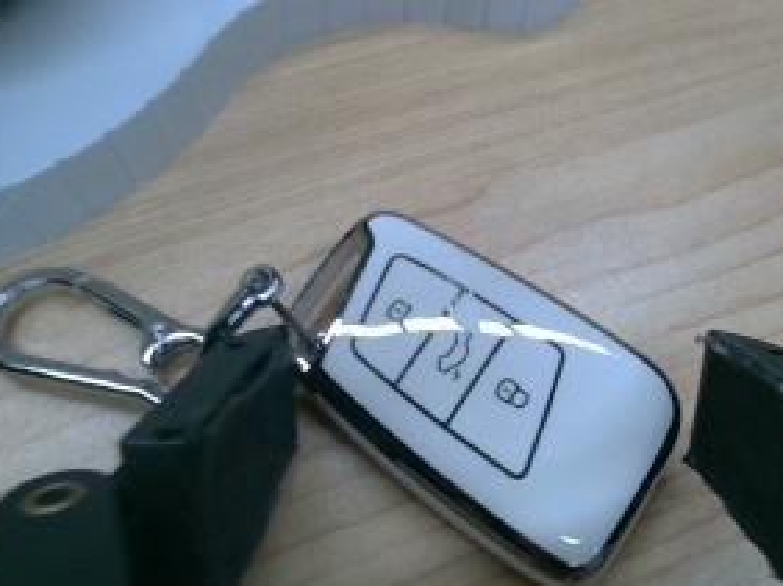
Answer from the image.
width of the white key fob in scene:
0.037 m.
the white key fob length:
0.062 m.
